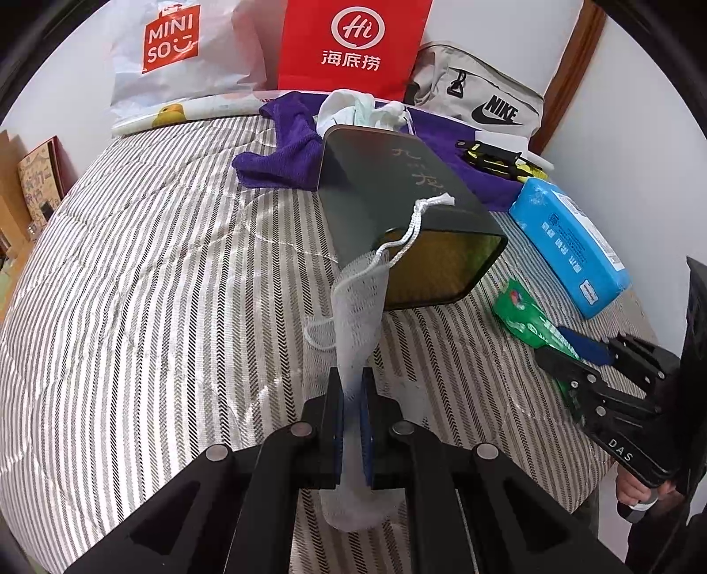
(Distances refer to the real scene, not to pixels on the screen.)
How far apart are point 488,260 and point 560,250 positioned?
15.7cm

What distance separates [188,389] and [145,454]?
1.65 inches

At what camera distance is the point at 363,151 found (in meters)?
0.138

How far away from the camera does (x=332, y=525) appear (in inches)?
3.56

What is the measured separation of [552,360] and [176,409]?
22.6 cm

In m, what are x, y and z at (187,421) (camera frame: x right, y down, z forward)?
(-0.075, 0.053, 0.101)

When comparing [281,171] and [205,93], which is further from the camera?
[205,93]

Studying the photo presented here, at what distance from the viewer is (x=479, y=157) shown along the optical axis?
0.274 m

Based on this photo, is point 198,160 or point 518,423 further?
point 198,160

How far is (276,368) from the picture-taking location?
126mm

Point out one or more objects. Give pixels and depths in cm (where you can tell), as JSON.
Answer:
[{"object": "striped quilted bed", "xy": [155, 309], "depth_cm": 12.6}, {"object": "dark green rectangular tin", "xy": [398, 212], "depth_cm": 10.8}, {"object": "white mesh drawstring pouch", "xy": [359, 318]}]

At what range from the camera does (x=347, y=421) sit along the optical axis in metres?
0.114

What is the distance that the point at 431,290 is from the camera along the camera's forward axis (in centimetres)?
15.1

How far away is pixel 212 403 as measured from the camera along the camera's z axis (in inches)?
4.29

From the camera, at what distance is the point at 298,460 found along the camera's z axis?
6.5 centimetres

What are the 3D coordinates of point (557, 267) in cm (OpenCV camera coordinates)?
(21.6, -4.0, 21.9)

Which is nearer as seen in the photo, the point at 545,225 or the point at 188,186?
the point at 188,186

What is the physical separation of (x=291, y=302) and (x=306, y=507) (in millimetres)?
105
